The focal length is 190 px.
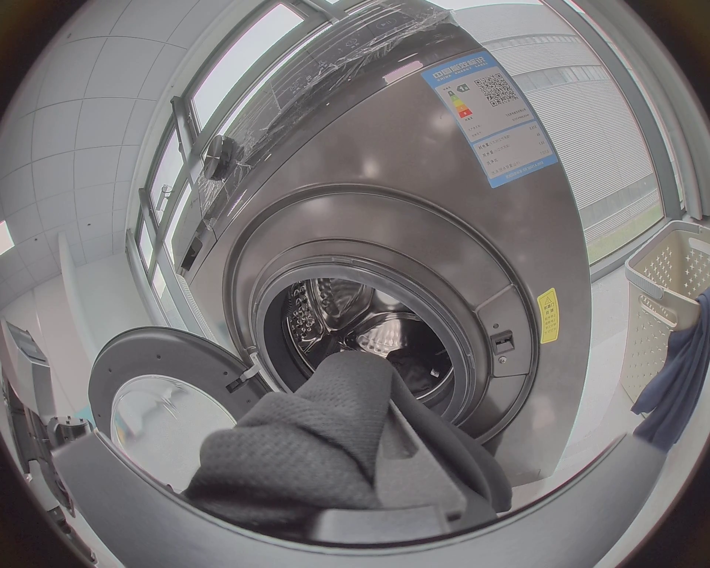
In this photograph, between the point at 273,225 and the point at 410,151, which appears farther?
the point at 273,225

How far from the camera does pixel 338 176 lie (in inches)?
6.08

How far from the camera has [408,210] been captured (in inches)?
5.83

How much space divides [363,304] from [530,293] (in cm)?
42.3

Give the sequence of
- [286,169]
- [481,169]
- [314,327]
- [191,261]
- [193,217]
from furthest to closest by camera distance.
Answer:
[314,327] → [191,261] → [193,217] → [286,169] → [481,169]

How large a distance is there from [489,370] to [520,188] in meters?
0.175

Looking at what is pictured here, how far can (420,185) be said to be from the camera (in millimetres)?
135

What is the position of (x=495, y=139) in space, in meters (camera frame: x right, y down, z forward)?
(0.103, -0.106, 0.100)

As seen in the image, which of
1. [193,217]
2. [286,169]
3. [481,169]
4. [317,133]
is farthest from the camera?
[193,217]

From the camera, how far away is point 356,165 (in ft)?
0.478

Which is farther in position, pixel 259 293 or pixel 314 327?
pixel 314 327

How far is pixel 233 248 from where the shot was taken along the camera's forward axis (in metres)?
0.235

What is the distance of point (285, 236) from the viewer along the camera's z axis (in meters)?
0.206

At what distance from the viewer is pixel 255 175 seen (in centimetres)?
17.8

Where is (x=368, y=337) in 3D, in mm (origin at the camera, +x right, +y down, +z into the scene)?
(38, 165, 573)

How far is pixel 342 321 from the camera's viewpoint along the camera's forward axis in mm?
589

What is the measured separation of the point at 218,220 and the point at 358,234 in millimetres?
203

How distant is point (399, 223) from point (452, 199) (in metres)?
0.046

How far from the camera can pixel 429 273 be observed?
0.538 feet

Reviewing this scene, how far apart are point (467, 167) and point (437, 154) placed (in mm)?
24

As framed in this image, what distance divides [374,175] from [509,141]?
0.110 meters

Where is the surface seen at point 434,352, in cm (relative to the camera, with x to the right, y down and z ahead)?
(19.9, 17.5, 44.7)

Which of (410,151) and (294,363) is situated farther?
(294,363)
